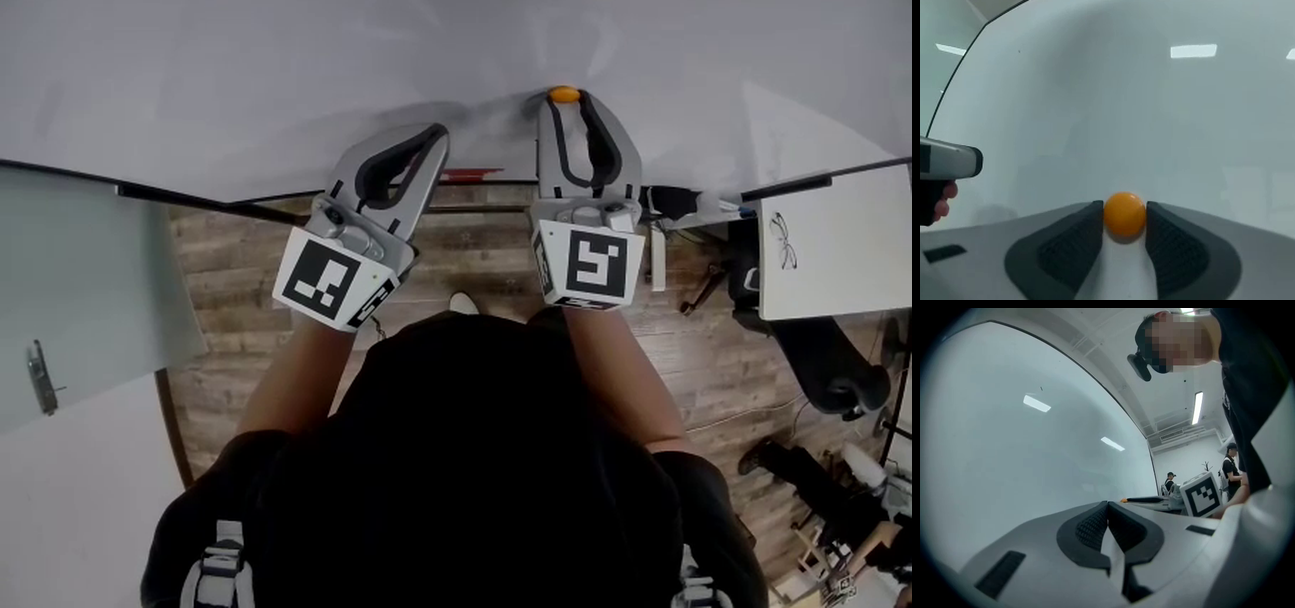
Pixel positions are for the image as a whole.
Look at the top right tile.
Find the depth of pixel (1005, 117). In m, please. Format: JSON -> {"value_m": 0.208}
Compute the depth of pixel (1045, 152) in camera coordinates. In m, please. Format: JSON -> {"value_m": 0.165}
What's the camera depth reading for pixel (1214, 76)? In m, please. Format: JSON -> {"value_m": 0.114}
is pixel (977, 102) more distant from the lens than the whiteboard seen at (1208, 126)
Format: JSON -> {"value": true}
